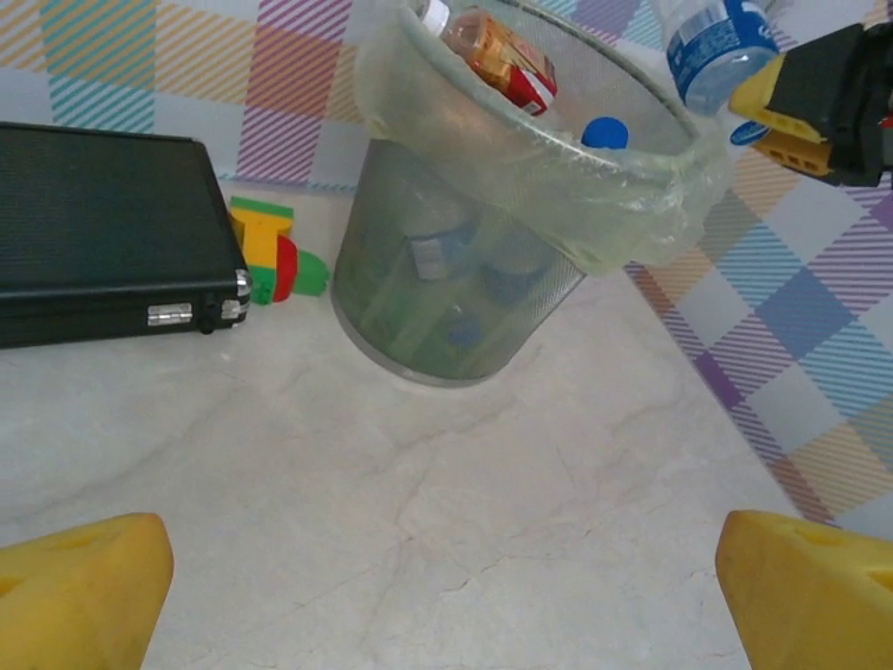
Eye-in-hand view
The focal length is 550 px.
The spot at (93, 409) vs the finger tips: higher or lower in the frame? Higher.
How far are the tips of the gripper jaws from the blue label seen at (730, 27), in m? 0.403 m.
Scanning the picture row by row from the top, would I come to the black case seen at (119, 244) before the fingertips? Yes.
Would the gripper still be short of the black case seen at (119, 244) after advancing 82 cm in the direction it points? No.
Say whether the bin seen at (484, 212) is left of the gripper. No.
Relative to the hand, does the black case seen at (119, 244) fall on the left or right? Left.
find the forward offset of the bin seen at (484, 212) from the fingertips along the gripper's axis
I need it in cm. 31.3 cm.
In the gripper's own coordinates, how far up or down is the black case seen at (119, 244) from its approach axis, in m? 0.049 m down.
